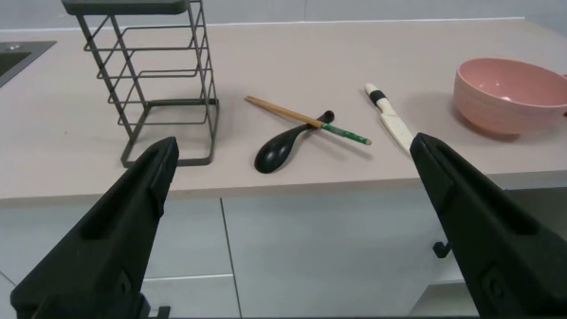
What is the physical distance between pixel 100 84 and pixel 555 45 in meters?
1.010

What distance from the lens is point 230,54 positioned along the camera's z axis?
2.221 ft

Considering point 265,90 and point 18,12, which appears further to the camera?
point 18,12

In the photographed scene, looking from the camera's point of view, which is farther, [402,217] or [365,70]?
[365,70]

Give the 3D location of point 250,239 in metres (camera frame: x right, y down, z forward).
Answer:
(-0.050, 0.121, 0.466)

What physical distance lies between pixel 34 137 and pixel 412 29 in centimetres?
85.0

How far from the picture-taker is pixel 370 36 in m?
0.770

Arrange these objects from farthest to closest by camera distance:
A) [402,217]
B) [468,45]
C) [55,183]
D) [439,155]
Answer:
[468,45], [402,217], [55,183], [439,155]

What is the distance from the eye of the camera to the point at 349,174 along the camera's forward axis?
0.393 metres

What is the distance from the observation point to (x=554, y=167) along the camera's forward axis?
1.352 ft

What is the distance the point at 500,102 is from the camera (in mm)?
404

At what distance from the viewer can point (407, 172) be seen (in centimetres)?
39.8

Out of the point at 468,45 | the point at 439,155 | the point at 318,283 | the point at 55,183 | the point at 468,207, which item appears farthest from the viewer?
the point at 468,45

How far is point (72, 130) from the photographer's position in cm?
45.9

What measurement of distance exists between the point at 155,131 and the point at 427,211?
0.414m

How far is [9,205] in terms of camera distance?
1.202ft

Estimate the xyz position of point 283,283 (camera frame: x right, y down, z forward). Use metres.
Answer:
(-0.002, 0.230, 0.572)

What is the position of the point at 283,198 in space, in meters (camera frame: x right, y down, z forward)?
(-0.001, 0.052, 0.407)

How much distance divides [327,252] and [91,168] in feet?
1.213

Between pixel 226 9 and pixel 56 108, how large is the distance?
0.482 meters

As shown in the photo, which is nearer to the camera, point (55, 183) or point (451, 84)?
point (55, 183)

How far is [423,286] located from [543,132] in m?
0.354

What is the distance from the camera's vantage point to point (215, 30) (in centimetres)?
79.1
